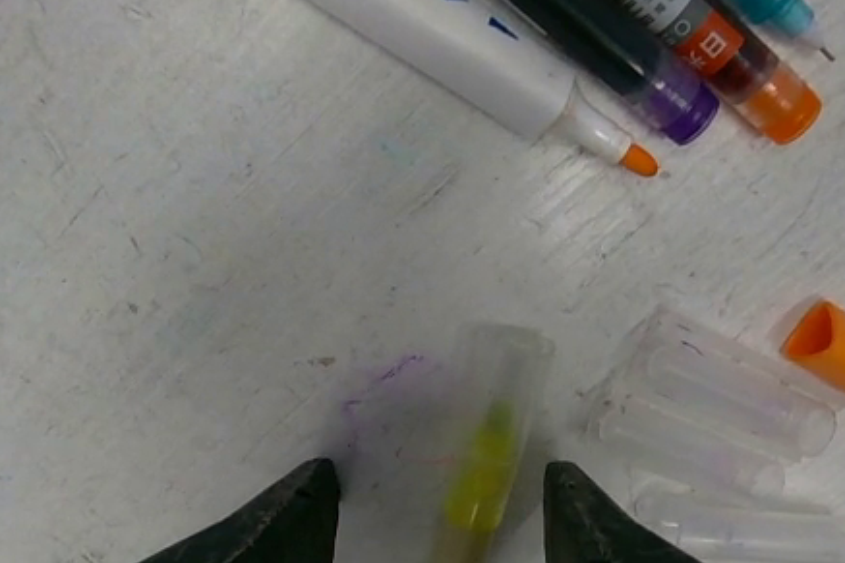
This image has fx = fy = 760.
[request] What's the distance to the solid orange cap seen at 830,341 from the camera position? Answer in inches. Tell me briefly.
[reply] About 5.4 in from the camera.
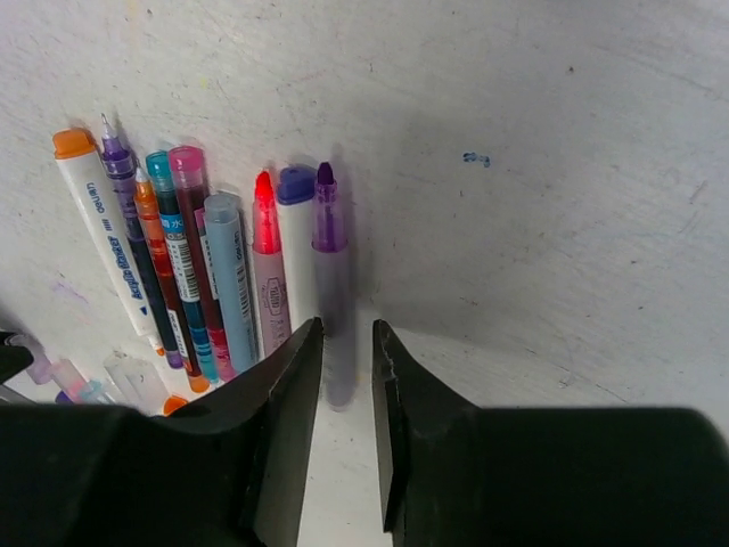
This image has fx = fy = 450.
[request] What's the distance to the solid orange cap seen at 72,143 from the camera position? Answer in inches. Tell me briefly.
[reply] About 6.0 in from the camera.
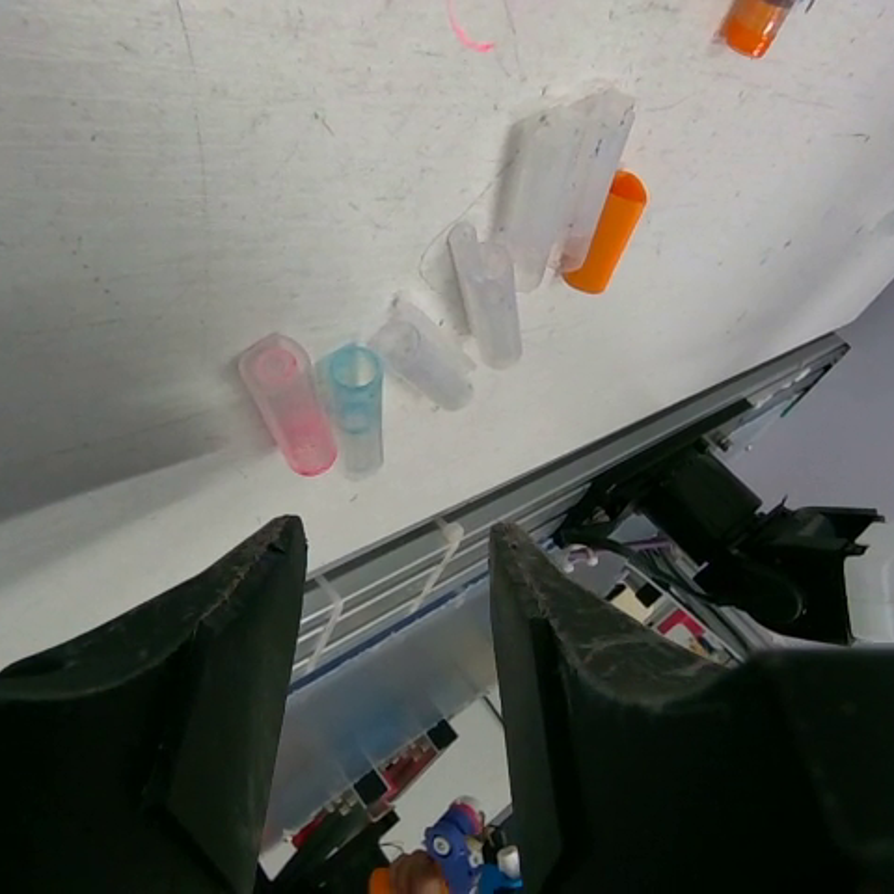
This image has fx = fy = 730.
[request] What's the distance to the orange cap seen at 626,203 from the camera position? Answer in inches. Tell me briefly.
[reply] About 6.8 in from the camera.
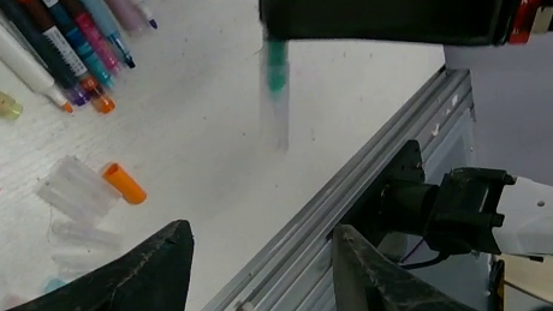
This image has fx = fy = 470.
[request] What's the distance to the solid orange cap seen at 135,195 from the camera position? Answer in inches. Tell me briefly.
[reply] About 12.4 in from the camera.
